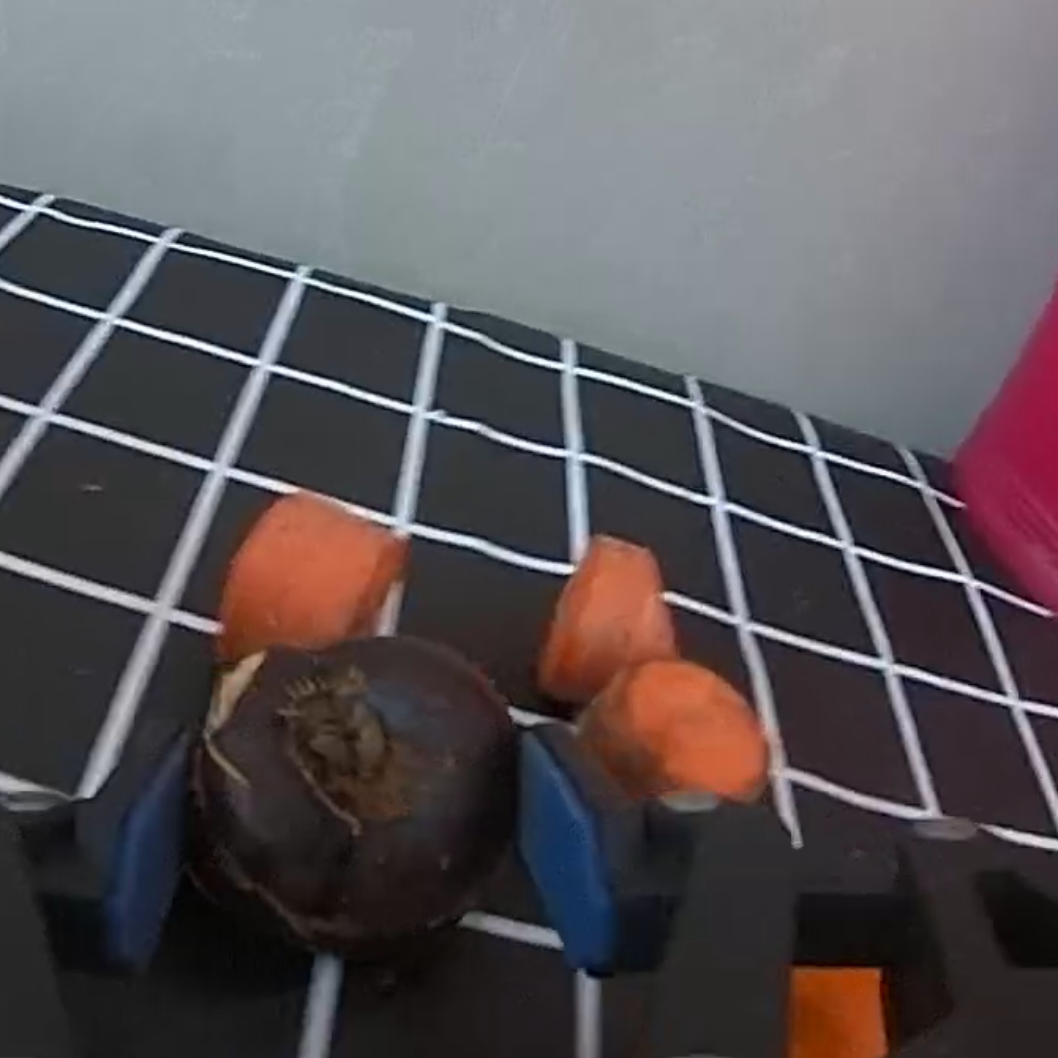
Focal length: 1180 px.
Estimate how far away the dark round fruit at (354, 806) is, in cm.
13.3
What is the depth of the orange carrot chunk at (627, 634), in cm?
19.4
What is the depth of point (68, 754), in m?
0.169
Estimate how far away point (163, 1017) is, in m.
0.136
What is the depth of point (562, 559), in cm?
24.5
